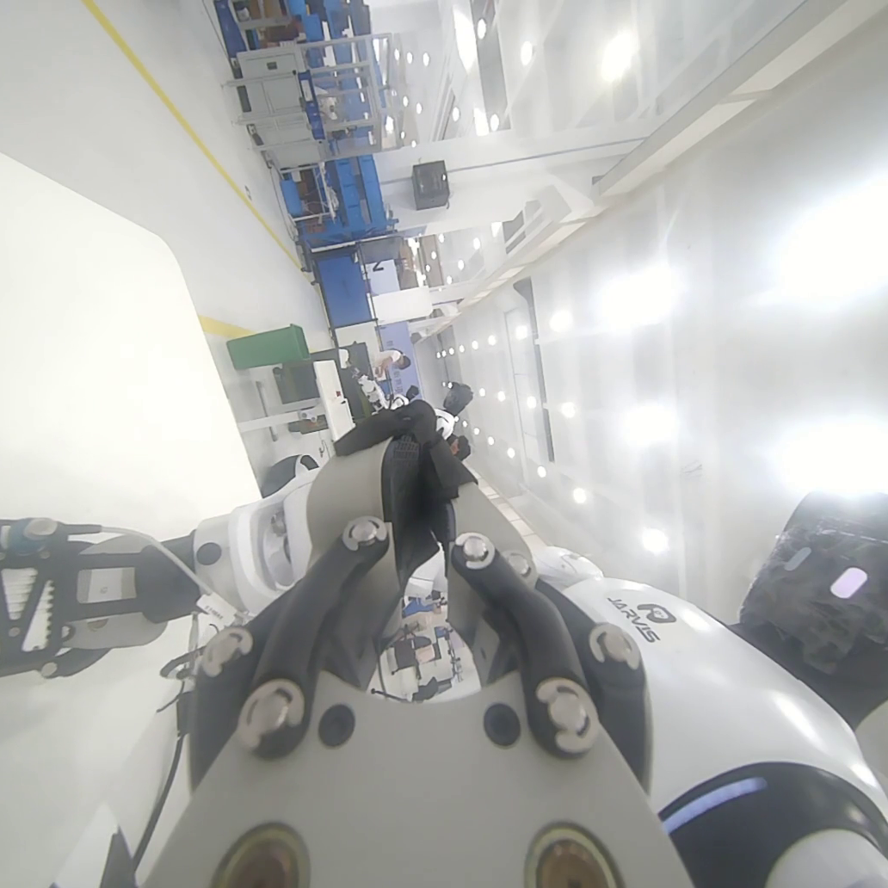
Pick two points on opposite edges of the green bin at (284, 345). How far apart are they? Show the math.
Real size ~ 47.4 cm
Opposite edges: (231, 358), (304, 340)
Size in pixels = sqrt((304 - 231)**2 + (358 - 340)**2) = 75 px
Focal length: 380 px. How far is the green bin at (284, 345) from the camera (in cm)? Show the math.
Depth = focal length * real size / size in pixels = 380 * 47.4 / 75 = 240.2 cm
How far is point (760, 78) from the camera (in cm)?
223.8
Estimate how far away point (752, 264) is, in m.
2.722
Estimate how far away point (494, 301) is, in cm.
684.5
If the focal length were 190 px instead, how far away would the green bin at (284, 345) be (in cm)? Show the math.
Depth = focal length * real size / size in pixels = 190 * 47.4 / 75 = 120.1 cm
